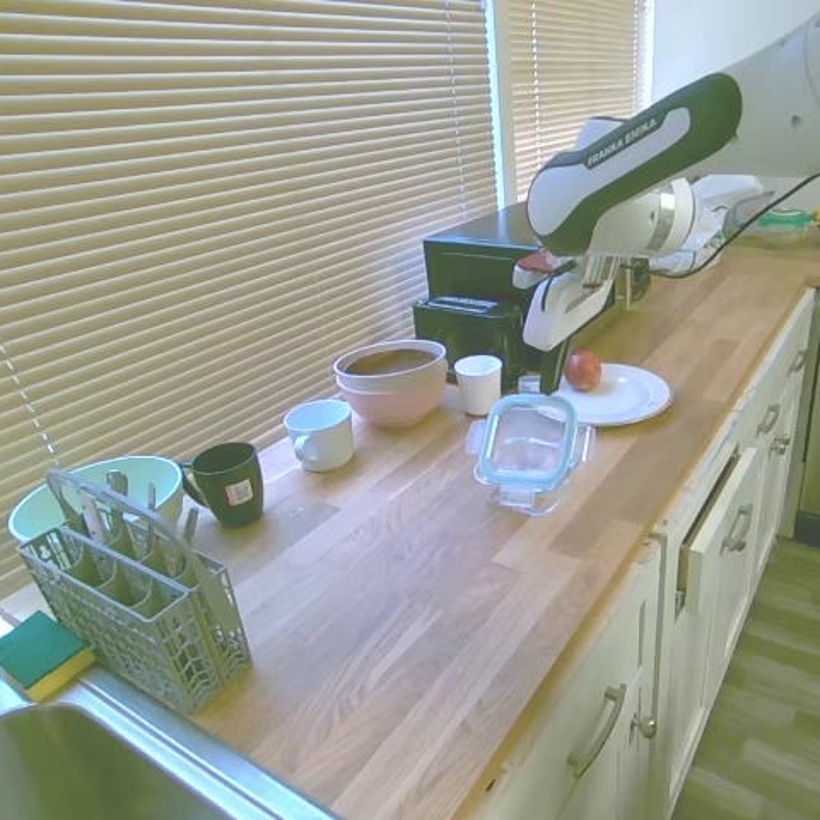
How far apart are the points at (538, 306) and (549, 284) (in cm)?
3.1
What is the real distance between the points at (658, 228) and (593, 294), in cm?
20.2
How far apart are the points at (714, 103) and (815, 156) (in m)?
0.084
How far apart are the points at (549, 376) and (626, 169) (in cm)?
36.4
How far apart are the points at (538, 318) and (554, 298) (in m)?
0.029
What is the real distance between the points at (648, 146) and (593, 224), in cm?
9.7
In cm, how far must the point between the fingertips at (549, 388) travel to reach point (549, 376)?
2.5
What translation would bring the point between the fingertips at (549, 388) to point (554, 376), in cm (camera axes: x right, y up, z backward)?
0.5, 1.5, 2.5
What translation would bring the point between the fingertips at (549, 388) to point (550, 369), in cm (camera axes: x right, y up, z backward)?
0.1, 2.4, 2.8
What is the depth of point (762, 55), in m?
0.496
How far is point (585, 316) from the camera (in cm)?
86.8
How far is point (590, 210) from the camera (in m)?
0.613
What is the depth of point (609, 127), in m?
0.715
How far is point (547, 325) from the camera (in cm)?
76.9
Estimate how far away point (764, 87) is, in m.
0.489
